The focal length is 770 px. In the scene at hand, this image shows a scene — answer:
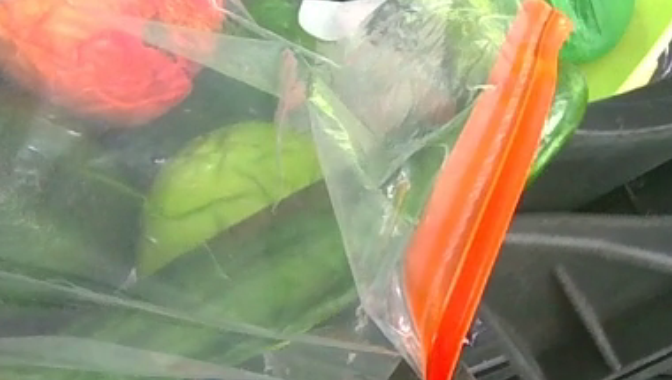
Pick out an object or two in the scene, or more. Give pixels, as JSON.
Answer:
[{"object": "zipper", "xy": [480, 190]}]

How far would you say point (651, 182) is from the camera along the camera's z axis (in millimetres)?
228

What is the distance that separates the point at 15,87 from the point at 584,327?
0.600ft

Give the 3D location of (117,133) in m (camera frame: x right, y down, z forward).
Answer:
(-0.062, -0.016, 0.238)

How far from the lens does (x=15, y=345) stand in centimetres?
21.7

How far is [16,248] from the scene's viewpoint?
0.231 m

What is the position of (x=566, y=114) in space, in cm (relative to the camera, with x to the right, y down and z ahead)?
(6.0, -2.0, 19.5)

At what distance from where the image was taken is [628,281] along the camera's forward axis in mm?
192

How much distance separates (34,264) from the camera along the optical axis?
22.8cm

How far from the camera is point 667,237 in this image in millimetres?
186

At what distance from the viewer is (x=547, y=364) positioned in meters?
0.209

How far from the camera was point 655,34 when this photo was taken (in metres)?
0.427
